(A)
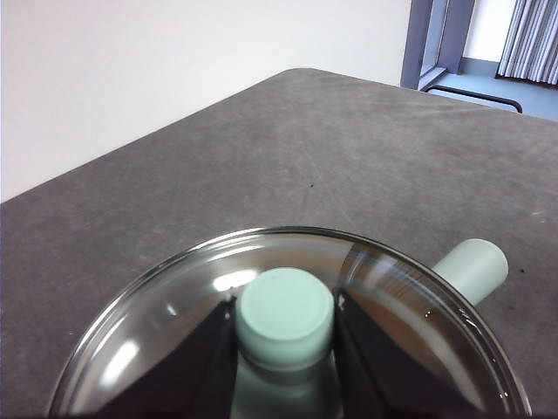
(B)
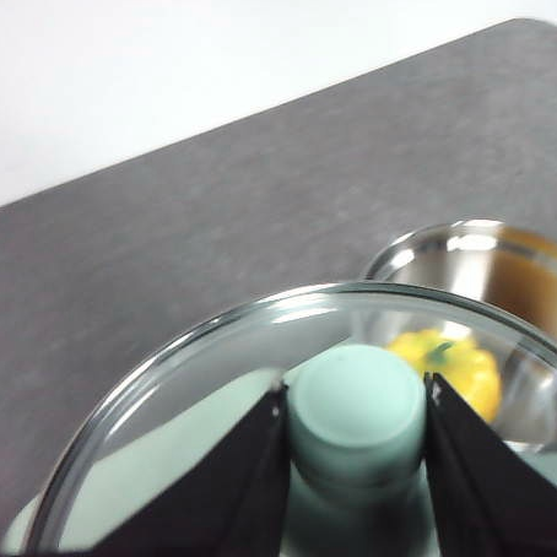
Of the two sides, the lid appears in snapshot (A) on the right.
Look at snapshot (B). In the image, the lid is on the left.
